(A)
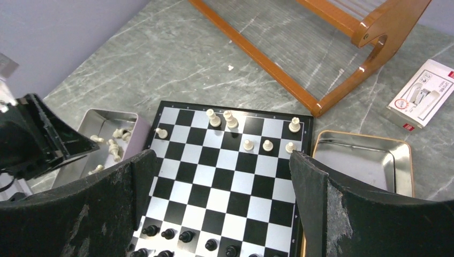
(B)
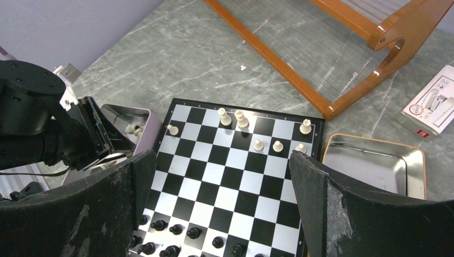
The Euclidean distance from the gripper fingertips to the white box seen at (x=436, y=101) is 14.0 inches.
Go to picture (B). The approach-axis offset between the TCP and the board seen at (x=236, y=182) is 3.4 inches.
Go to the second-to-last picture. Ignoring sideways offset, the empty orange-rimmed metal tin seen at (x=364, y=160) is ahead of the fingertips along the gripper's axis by 4.1 inches.
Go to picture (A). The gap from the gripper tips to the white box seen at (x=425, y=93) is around 13.8 inches.
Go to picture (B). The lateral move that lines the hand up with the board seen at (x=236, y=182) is 0.5 inches to the right.
